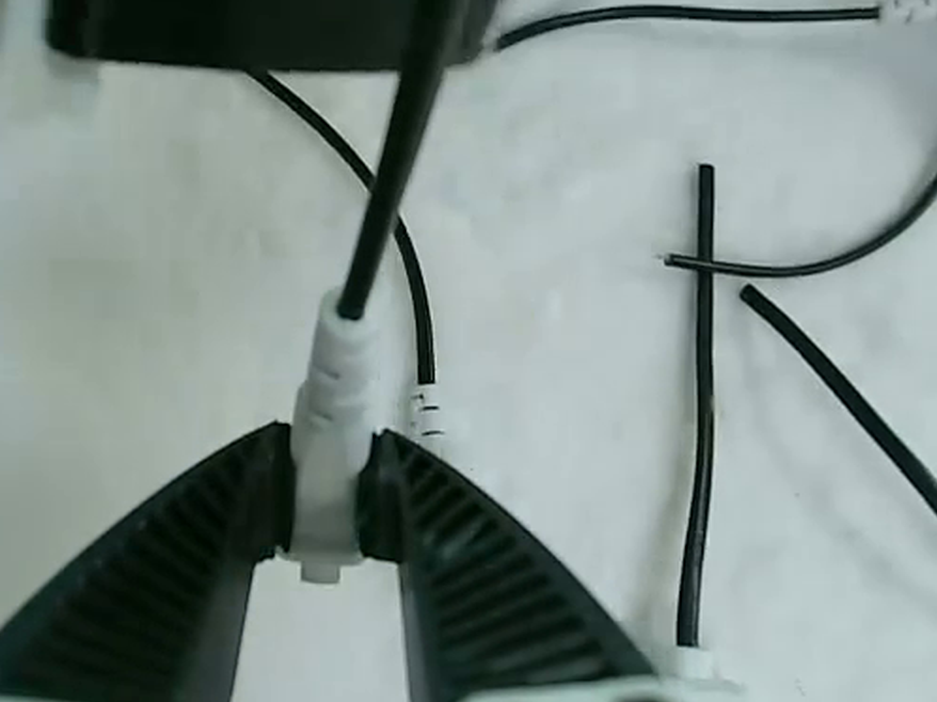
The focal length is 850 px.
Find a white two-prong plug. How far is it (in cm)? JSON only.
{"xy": [328, 463], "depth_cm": 12.3}
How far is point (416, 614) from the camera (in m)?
0.093
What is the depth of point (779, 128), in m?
0.252
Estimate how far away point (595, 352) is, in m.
0.237
